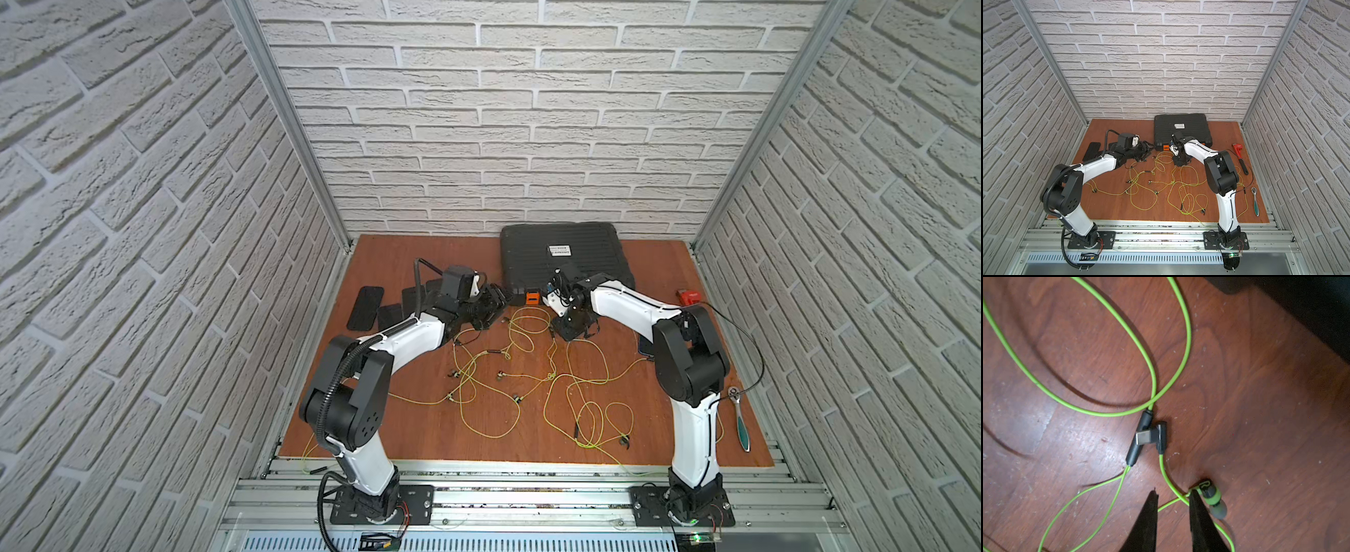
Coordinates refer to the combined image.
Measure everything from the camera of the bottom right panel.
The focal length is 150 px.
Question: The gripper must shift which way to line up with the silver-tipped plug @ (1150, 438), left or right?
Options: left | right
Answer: left

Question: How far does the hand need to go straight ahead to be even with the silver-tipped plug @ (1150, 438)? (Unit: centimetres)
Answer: 1.4cm

